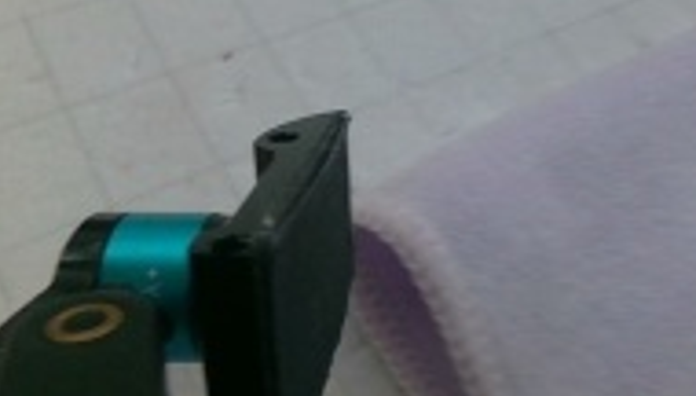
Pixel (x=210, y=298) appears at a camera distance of 2.9 inches.
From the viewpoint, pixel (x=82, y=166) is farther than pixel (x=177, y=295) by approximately 2.8 inches.
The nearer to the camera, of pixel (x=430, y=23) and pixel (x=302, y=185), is pixel (x=302, y=185).
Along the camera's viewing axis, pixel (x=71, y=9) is 6.6 inches out.
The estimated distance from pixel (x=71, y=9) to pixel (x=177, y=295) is 4.2 inches.
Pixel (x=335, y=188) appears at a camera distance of 3.6 inches.
